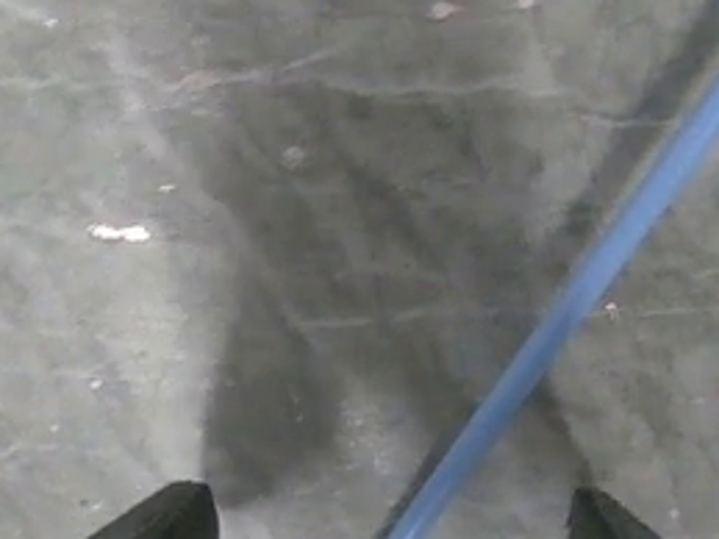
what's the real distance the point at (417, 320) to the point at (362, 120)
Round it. 3 cm.
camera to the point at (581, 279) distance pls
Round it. 14 cm.
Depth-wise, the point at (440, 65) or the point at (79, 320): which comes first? The point at (440, 65).
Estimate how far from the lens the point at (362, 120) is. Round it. 13 cm.
